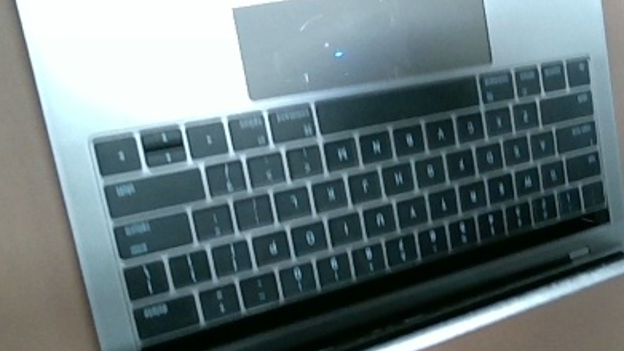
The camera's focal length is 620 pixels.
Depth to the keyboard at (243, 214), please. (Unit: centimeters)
about 28.7 centimeters
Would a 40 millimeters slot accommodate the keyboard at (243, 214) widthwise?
no
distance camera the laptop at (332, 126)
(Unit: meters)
about 0.303 meters
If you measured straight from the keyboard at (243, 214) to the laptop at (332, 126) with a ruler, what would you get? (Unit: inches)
about 2.4 inches
